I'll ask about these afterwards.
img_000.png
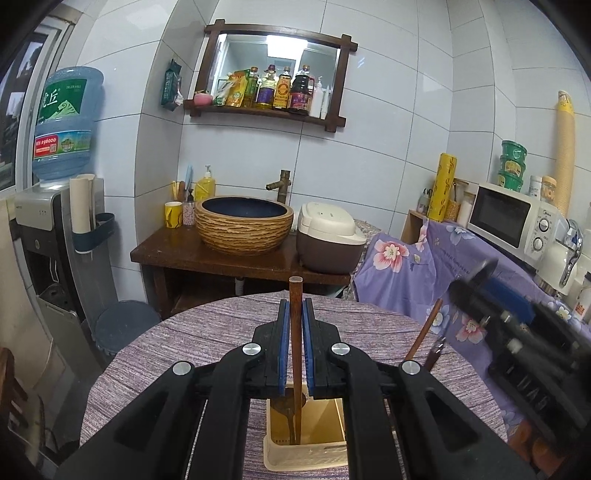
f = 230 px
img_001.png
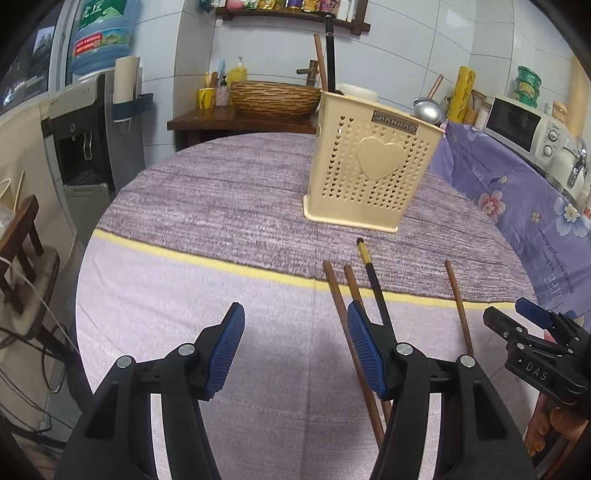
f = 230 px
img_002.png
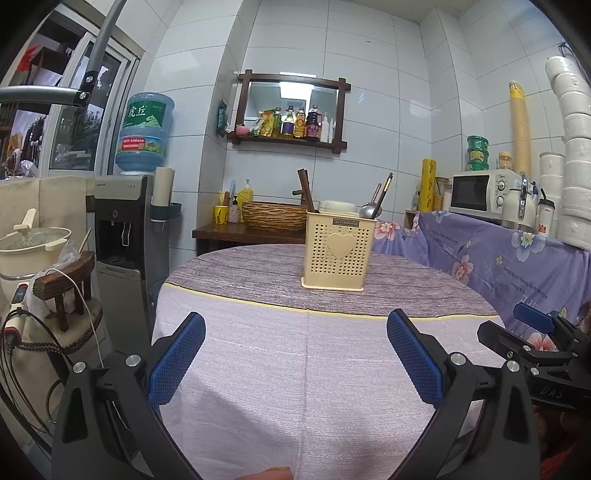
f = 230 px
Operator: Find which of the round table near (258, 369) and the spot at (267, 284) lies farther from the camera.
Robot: The spot at (267, 284).
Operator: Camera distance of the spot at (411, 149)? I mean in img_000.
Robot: 106.0 cm.
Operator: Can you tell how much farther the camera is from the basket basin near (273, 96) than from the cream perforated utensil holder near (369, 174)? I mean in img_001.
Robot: 42.7 cm.
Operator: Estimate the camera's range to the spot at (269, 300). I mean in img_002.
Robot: 38.9 cm.
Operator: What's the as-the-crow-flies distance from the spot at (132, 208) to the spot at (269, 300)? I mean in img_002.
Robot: 77.4 cm.
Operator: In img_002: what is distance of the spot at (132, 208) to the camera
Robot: 75.4 cm.
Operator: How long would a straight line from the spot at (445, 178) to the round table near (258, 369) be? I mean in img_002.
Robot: 151.1 cm.
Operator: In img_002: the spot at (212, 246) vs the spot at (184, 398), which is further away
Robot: The spot at (212, 246).
